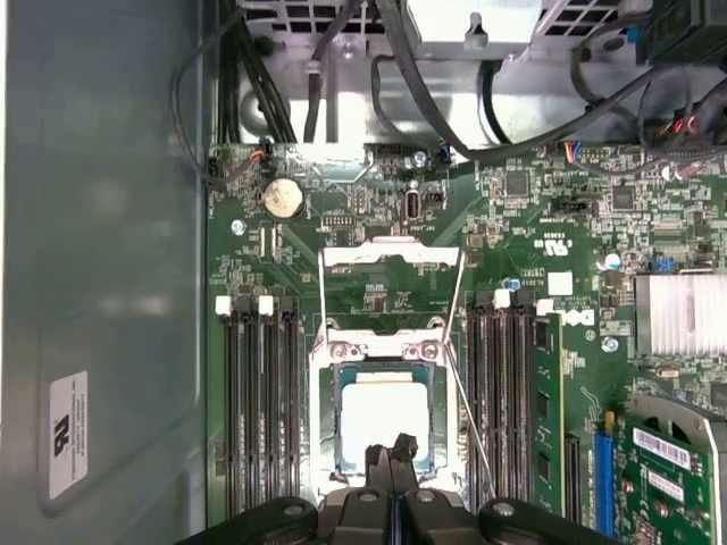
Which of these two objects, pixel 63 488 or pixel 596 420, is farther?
pixel 596 420

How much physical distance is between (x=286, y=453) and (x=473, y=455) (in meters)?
0.097

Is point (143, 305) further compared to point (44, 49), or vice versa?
point (143, 305)

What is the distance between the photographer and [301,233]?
0.775 ft

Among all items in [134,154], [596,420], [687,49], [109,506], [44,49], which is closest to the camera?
[44,49]

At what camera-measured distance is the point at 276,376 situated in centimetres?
23.1

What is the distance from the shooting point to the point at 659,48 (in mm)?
187

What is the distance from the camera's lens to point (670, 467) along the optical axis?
18.6cm

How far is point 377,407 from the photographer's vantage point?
226 millimetres

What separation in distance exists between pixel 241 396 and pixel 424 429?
9.4 cm

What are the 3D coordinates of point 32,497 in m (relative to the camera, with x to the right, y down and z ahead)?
(-0.080, 0.053, 0.107)

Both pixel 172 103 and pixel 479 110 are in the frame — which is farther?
pixel 479 110

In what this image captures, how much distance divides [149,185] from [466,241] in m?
0.153

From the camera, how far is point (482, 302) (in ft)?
0.719

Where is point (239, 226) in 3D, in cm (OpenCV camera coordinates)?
(-6.4, -2.7, 23.4)

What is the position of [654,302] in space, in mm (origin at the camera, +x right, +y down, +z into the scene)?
(153, 13, 233)

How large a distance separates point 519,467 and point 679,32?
0.686ft

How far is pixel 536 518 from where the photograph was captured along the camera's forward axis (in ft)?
0.334

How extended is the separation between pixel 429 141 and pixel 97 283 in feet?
0.580

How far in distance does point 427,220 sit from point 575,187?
3.25 inches

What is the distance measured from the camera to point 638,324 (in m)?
0.238

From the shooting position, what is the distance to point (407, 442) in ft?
0.520

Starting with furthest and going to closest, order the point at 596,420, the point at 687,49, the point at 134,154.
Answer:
1. the point at 596,420
2. the point at 687,49
3. the point at 134,154
